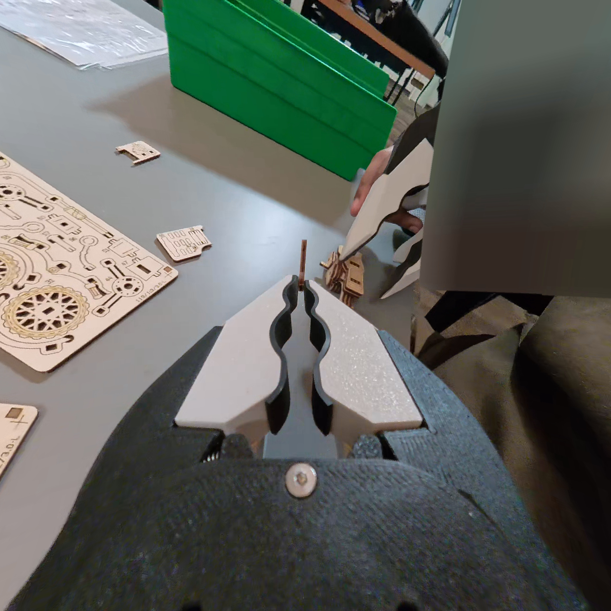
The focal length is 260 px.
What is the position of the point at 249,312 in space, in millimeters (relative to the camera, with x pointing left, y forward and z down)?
(23, 104, 3)

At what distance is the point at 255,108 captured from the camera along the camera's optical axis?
1.078 ft

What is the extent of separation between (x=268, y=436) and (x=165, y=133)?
0.310 meters

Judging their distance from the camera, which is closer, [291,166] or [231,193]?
[231,193]

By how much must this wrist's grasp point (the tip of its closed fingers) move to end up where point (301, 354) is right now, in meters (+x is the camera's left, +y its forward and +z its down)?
(0.003, 0.037, 0.051)

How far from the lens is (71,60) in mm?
270

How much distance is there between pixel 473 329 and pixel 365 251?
167.8 centimetres

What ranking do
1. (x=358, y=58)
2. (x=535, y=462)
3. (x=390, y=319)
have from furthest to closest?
(x=358, y=58) > (x=390, y=319) > (x=535, y=462)

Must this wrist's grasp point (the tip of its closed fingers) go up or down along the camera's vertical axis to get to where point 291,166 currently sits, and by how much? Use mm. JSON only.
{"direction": "up", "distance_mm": 169}

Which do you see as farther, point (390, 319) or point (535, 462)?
point (390, 319)

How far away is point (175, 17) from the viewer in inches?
10.74

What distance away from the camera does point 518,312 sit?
6.477 ft

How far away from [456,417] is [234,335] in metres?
0.072

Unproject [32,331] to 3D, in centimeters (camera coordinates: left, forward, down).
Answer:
(14.0, 13.1, 1.3)

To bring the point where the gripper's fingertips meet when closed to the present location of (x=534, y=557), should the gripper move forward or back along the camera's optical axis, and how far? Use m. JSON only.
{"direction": "back", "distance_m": 0.109}

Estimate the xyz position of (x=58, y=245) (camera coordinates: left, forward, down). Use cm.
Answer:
(15.4, 16.0, -3.7)

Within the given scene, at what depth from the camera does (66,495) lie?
4.23 inches

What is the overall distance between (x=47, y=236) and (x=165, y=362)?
110 millimetres

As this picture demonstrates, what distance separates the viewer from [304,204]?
0.988 feet

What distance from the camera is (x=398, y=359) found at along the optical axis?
0.083 meters

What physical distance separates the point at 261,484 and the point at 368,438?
0.086ft

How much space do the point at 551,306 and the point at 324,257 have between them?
200 mm

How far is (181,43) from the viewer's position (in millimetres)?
289

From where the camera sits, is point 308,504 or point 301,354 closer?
point 308,504

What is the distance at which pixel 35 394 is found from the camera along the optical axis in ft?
0.395

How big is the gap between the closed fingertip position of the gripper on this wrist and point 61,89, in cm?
31.0

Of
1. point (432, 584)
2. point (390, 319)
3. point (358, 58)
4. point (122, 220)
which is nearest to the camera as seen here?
point (432, 584)
